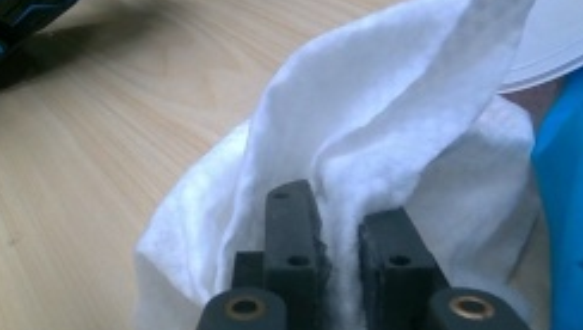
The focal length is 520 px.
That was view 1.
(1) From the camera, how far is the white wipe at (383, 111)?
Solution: 11.0 cm.
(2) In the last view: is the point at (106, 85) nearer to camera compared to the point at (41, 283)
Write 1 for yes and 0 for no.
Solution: 0
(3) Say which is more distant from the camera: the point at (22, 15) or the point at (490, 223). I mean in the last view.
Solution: The point at (22, 15).
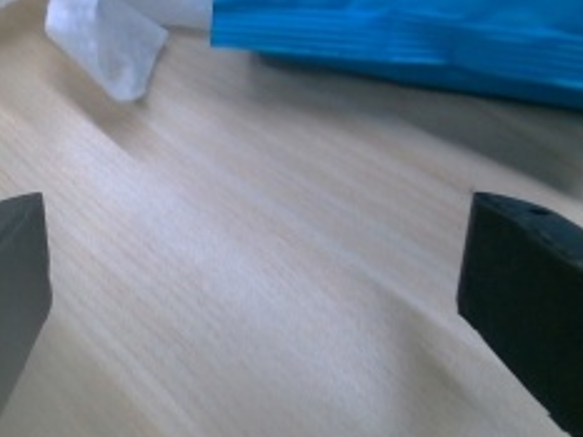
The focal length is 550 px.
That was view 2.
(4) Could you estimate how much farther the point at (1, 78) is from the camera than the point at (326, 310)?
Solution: 2.7 cm.
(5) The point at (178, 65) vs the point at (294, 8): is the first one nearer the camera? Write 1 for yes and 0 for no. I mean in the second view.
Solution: 0
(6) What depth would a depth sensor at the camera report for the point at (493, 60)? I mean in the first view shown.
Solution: 10.7 cm.
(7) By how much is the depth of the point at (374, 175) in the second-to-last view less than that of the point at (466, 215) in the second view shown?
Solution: 4.2 cm.
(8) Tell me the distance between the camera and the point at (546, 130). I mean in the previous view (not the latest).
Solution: 11.3 cm.
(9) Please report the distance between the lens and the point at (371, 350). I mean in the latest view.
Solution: 12.4 cm.
